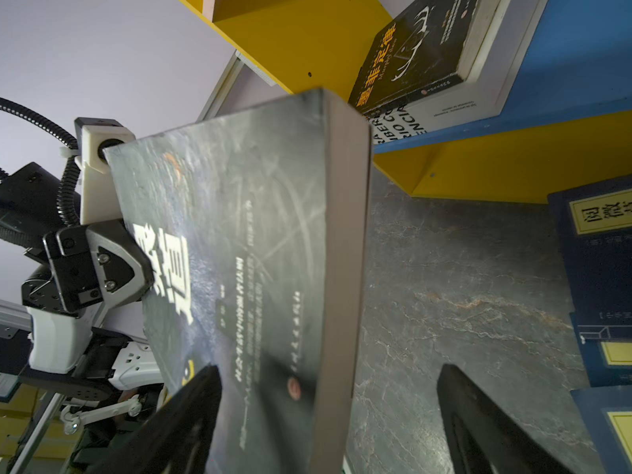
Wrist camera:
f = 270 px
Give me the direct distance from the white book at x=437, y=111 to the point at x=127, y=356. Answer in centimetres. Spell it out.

Sixty-one centimetres.

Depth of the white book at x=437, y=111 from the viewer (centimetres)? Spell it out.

Twenty-seven centimetres.

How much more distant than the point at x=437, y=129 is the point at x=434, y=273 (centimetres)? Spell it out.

Ten centimetres.

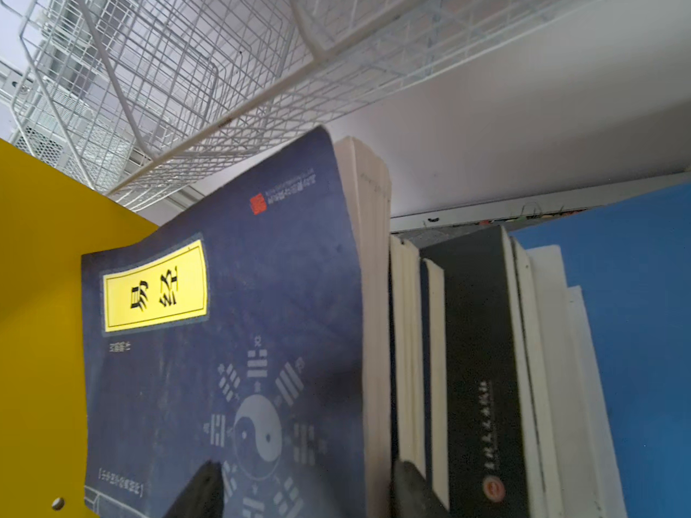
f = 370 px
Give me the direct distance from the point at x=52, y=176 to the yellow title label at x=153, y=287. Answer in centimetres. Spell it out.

Twelve centimetres.

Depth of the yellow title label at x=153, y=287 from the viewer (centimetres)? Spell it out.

Fifteen centimetres.

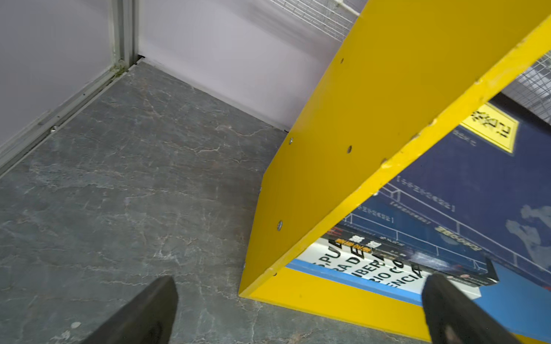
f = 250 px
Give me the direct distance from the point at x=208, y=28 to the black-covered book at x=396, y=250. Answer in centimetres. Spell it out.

Forty-eight centimetres.

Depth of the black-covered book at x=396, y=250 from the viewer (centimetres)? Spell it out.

Twenty-three centimetres.

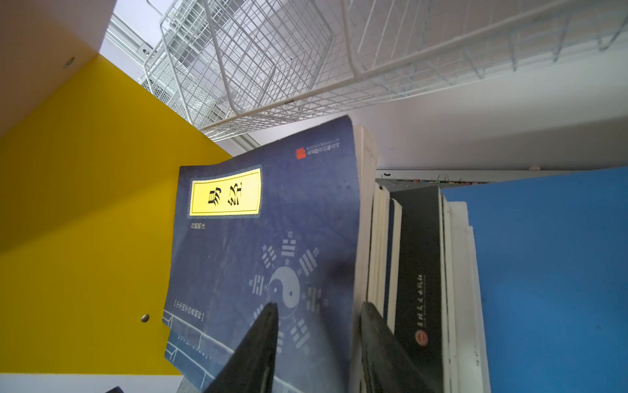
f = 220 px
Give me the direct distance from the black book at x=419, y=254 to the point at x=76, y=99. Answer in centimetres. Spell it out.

Twenty-six centimetres.

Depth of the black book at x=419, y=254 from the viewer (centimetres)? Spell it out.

Thirteen centimetres.

